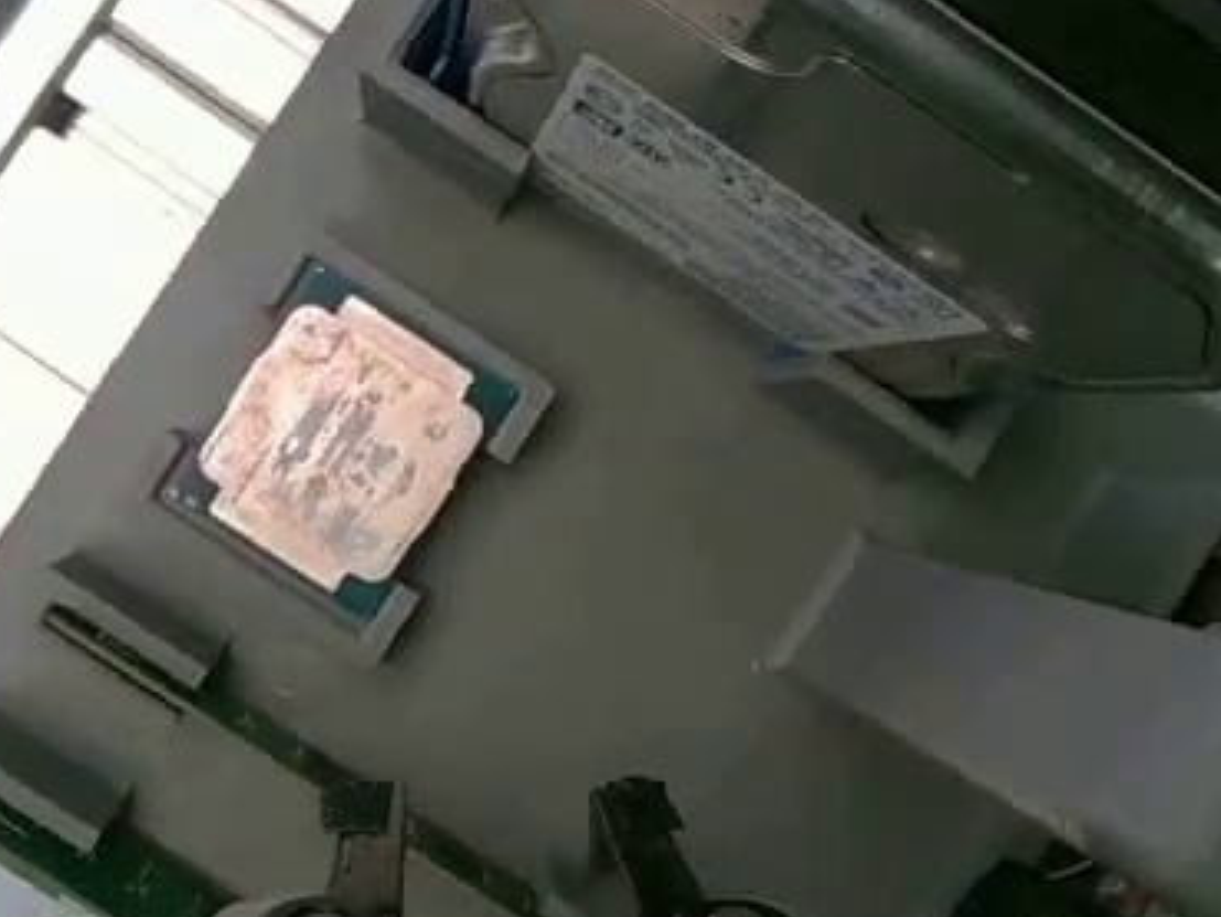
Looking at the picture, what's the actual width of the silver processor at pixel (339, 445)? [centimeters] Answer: 4.3 centimeters
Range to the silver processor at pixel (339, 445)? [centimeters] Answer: 24.1 centimeters
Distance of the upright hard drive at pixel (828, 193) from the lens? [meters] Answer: 0.153 meters
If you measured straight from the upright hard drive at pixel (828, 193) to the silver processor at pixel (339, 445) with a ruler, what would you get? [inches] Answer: 4.4 inches
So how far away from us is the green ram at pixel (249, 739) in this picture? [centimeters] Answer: 23.6 centimeters
